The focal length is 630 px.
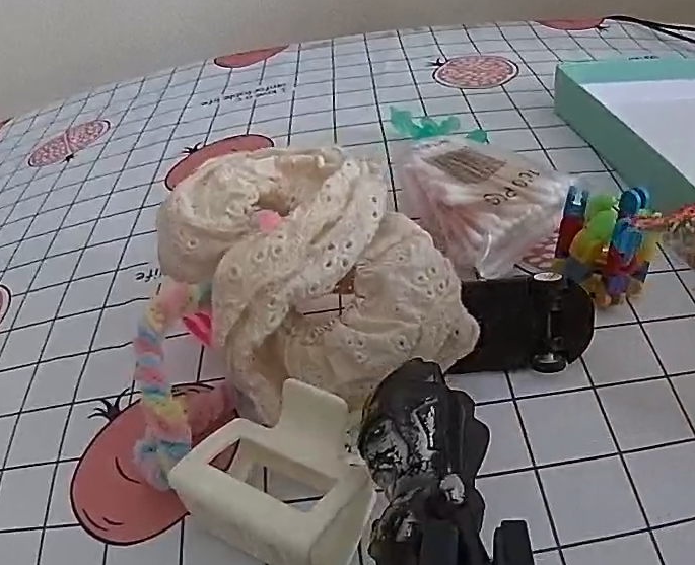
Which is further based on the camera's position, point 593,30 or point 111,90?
point 111,90

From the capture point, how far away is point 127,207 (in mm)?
359

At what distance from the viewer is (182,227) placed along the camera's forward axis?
0.690 feet

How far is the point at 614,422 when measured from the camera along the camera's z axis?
7.55 inches

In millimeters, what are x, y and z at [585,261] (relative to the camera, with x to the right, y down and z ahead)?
(88, -9, 221)

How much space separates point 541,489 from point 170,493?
0.124 metres

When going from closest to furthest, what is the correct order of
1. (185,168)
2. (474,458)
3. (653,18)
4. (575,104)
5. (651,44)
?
(474,458) < (575,104) < (185,168) < (651,44) < (653,18)

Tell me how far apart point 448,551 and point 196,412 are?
0.144 meters

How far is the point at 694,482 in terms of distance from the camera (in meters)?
0.168

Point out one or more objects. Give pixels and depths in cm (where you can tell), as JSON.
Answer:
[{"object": "pastel braided cord", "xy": [160, 383]}, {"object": "black toy car", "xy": [531, 323], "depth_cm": 20.6}, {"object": "worktop", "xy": [673, 495], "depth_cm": 16.6}]

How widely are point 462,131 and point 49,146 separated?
340 mm

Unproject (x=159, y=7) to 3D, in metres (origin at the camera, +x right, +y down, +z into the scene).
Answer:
(-0.200, -0.282, 0.575)

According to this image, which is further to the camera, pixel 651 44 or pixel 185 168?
pixel 651 44

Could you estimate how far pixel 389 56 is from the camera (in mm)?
489

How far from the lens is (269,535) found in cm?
15.3

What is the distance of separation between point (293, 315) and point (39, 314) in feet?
0.572

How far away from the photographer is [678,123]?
1.144ft

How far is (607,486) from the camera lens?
17.4cm
